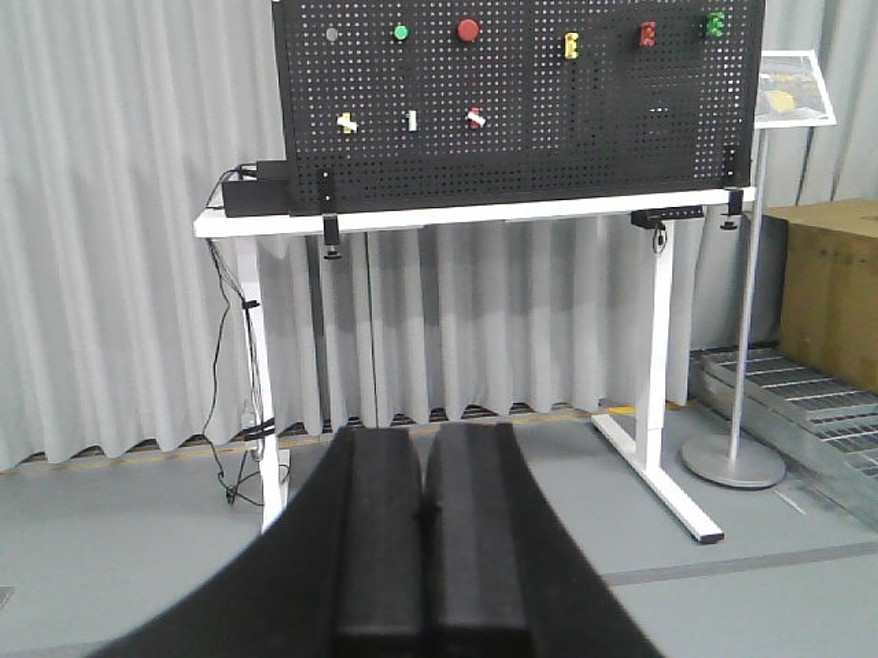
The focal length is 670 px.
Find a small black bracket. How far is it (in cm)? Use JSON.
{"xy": [324, 177], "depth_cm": 131.9}
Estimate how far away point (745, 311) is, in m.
1.862
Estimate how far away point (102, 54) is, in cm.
183.0
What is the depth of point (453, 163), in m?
1.358
